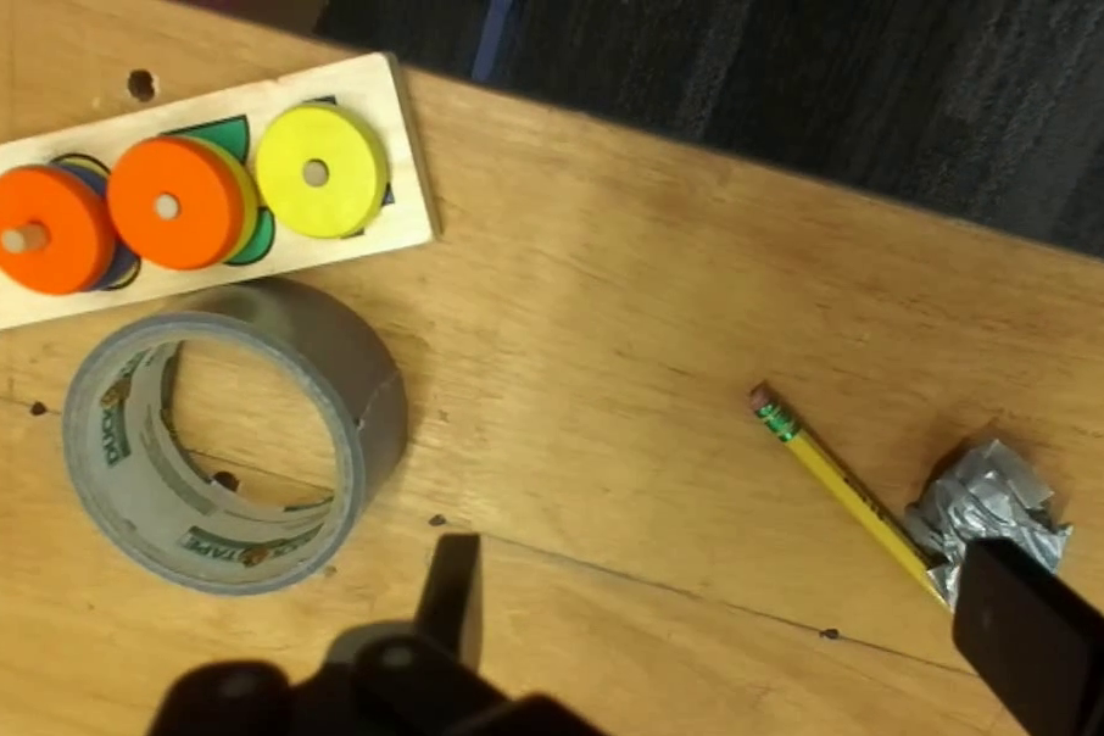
Operator: i wonder if the grey tape roll is wider than 0.2 metres
Robot: no
Operator: Where along the depth axis is the grey tape roll, counting from the camera (m)? Just the number.
Robot: 0.292
